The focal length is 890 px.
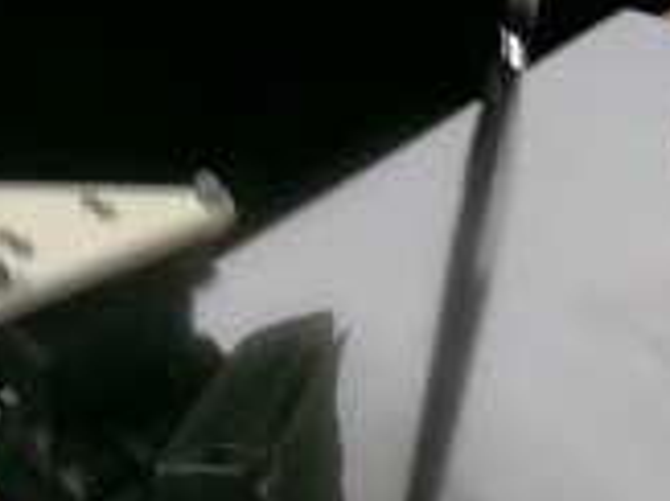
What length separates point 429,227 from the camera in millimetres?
491

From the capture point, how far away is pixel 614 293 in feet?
1.307

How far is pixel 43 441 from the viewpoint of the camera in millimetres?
214

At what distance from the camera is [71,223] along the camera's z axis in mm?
210

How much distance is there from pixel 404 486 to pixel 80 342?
0.635ft

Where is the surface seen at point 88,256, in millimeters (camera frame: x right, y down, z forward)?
(-52, 2, 199)

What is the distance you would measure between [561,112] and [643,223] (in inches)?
4.91

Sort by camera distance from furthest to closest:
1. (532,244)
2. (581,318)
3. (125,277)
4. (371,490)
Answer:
(532,244) → (581,318) → (371,490) → (125,277)

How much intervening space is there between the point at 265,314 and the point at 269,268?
0.038m

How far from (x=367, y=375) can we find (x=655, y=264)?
0.144 metres

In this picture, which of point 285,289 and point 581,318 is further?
point 285,289

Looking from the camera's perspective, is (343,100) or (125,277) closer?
(125,277)

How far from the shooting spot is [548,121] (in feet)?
1.740

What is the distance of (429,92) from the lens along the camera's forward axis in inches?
51.32

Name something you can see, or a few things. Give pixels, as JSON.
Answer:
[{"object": "pen", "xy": [466, 305]}]

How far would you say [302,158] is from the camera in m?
1.235

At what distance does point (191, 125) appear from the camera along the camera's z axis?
3.726 feet

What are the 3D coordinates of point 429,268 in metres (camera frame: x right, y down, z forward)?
(0.050, 0.010, 0.462)
